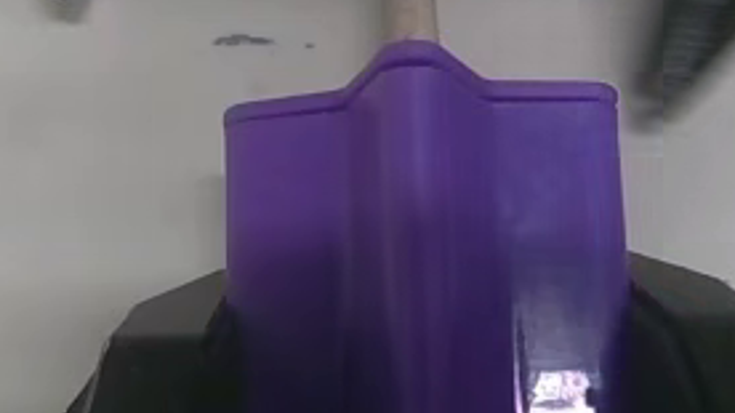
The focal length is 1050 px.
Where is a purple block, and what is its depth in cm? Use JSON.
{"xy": [424, 214], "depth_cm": 7.8}
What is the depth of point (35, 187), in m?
0.104
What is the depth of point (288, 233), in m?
0.084
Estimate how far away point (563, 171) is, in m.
0.083
